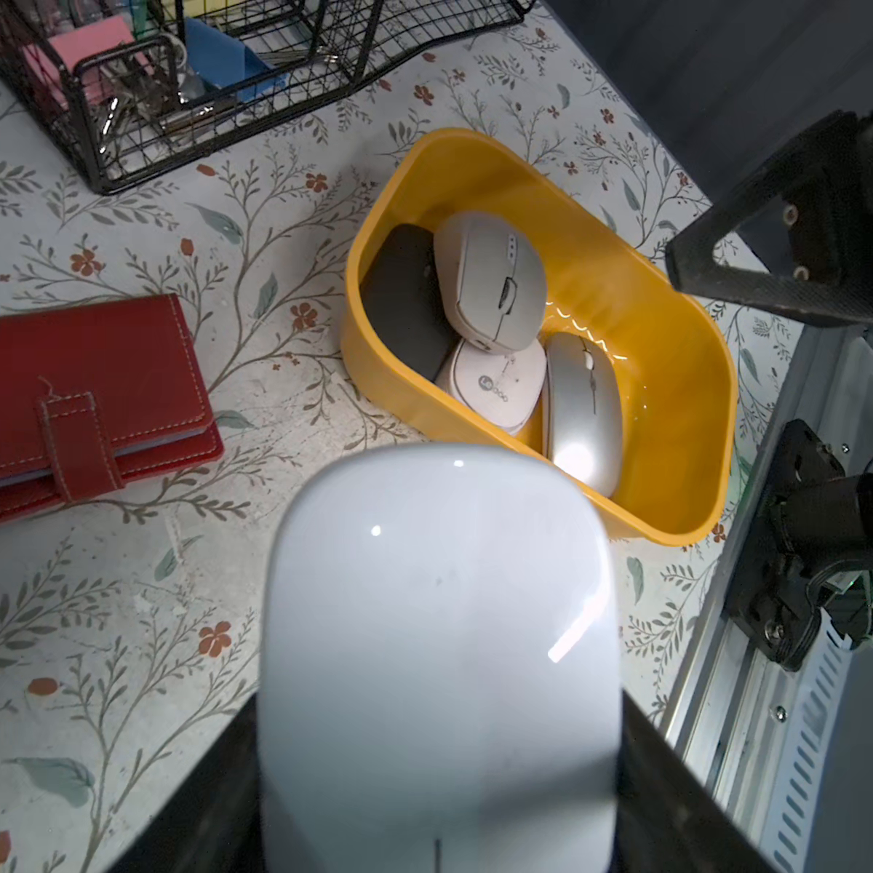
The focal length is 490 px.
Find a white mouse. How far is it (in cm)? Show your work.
Pixel: (440, 642)
Edges: (260, 658), (619, 658)
Size in pixels = 619 − 260 = 359 px
Actual size ≈ 5.1 cm
Depth = focal length × actual size ÷ size in pixels = 490 × 5.1 ÷ 359 = 7.0 cm
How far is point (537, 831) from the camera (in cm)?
6.7
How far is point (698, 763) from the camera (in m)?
0.301
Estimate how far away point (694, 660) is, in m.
0.322
